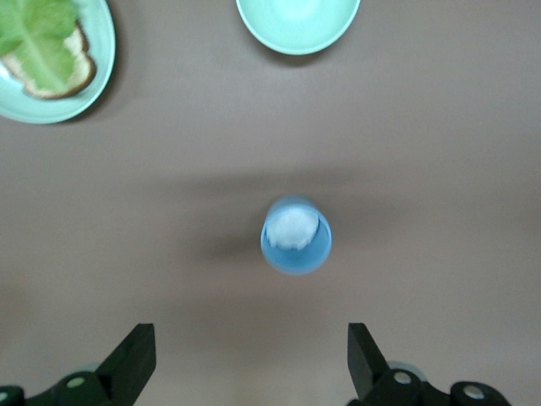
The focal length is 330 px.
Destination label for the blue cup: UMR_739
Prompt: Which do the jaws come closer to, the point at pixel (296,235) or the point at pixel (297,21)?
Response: the point at pixel (296,235)

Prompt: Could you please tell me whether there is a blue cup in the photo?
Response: Yes, there is a blue cup in the photo.

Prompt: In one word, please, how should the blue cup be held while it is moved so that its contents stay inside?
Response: Upright

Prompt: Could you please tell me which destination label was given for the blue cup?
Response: The destination label given for the blue cup is UMR_739.

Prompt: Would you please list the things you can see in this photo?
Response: I can see a blue cup with something white inside, a slice of bread with a green leaf on a pale green plate, part of a mint-green bowl, and two black gripper fingers on a grey surface.

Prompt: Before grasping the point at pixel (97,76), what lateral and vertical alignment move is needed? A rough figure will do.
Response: left 21 cm, then up 20 cm

